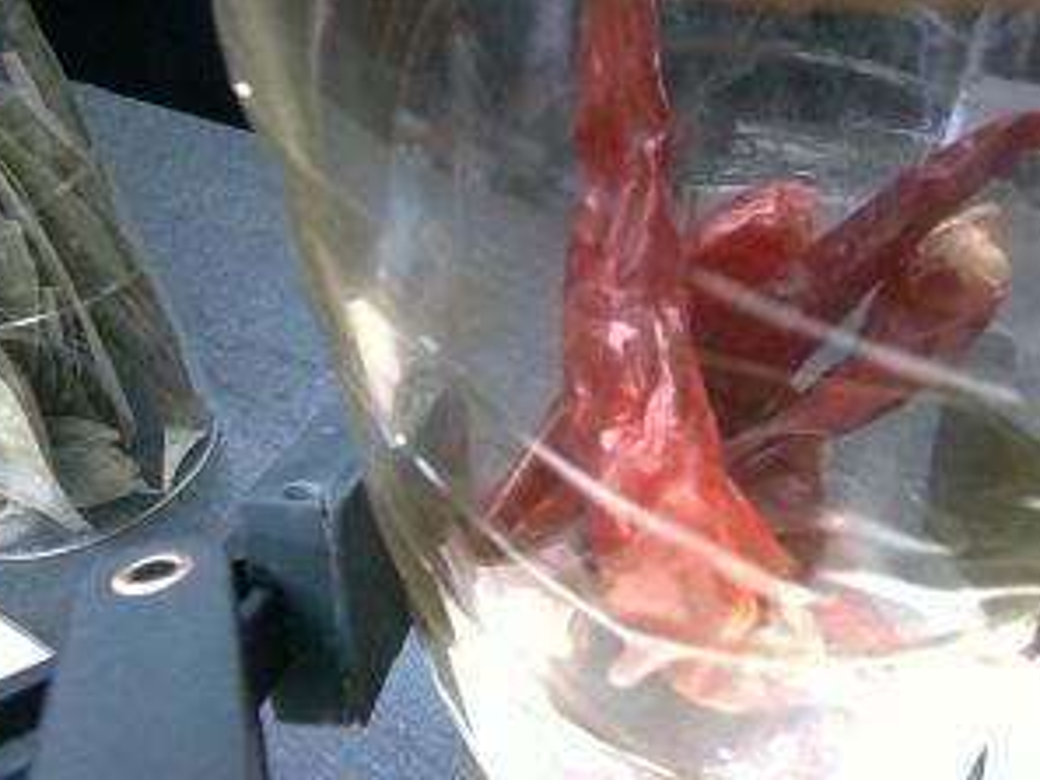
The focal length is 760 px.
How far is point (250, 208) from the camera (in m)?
0.29
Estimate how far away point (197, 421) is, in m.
0.20
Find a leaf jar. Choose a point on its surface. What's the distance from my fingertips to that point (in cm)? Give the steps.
Where the fingertips would meet: pixel (692, 404), depth ≈ 11.2 cm
Leaf jar: pixel (54, 424), depth ≈ 16.1 cm
Ahead = object depth - fingertip depth = 16.1 - 11.2 = 4.9 cm
Right of the fingertips ≈ -13.2 cm
Down from the fingertips ≈ 0.7 cm
Total distance = sqrt(ahead^2 + right^2 + down^2) = sqrt(4.9^2 + (-13.2)^2 + 0.7^2) = 14.1 cm
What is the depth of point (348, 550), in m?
0.07
